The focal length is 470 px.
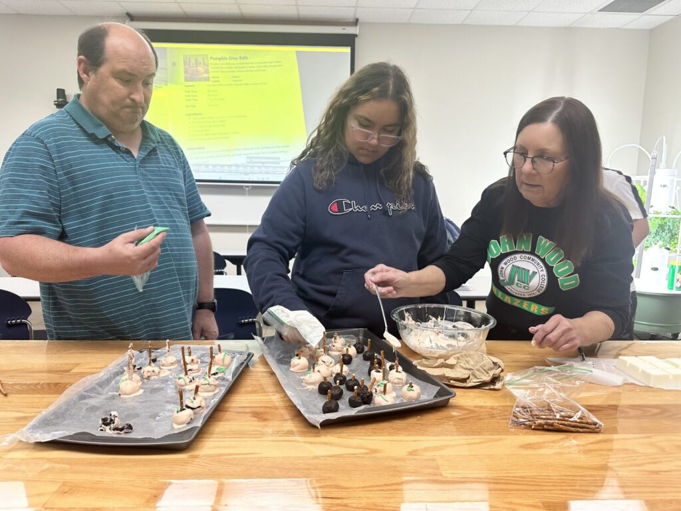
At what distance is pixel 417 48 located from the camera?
16.0 feet

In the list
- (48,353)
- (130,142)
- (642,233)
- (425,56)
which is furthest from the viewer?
(425,56)

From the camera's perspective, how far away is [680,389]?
3.89 ft

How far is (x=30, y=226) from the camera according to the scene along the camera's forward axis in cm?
129

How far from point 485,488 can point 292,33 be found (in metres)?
4.77

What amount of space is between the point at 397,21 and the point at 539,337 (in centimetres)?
439

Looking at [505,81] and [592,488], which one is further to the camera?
[505,81]

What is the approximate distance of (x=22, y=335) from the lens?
2.58 meters

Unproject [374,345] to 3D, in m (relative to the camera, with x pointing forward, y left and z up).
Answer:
(1.39, -0.10, -0.27)

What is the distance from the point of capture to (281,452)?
88 cm

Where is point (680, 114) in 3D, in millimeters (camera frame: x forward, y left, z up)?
(4543, -3321, 1373)

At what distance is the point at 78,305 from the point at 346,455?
3.48 feet

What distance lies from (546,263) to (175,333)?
1243mm

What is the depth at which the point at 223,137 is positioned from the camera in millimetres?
4871

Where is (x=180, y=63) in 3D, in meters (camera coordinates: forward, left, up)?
(4.73, 1.63, 1.95)

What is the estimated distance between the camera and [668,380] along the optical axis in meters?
1.20

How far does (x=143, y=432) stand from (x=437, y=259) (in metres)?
1.16

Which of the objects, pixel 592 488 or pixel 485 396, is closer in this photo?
pixel 592 488

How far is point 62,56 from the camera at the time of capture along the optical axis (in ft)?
15.6

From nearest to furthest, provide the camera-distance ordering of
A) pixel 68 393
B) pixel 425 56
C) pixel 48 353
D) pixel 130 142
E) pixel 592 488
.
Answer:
1. pixel 592 488
2. pixel 68 393
3. pixel 48 353
4. pixel 130 142
5. pixel 425 56

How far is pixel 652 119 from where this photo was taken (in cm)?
496

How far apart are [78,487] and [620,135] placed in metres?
5.91

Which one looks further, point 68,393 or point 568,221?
point 568,221
